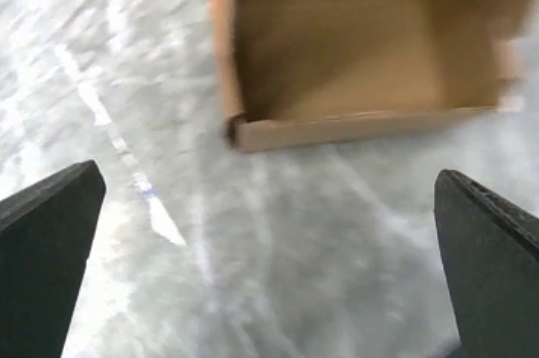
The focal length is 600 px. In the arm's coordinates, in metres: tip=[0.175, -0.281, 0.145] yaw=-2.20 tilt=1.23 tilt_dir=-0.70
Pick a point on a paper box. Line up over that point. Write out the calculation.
Paper box: at (368, 15)
Spot straight below the gripper: (226, 242)
Gap right in the picture ≈ 0.065 m
Gap up in the picture ≈ 0.114 m
Picture right, in the arm's axes = (cos(yaw), sin(yaw)) = (cos(-2.20), sin(-2.20)) = (-0.589, -0.808)
Picture up, in the arm's axes = (-sin(yaw), cos(yaw)) = (0.808, -0.589)
Move = gap right · picture right + gap up · picture up = 0.065 · (-0.589, -0.808) + 0.114 · (0.808, -0.589) = (0.054, -0.120) m
Target = tip + move = (0.175, -0.281) + (0.054, -0.120) = (0.229, -0.401) m
Distance to move = √(0.054² + (-0.120)²) = 0.132 m
Lined up already (within 0.02 m)? 0.132 ≥ 0.02, so no
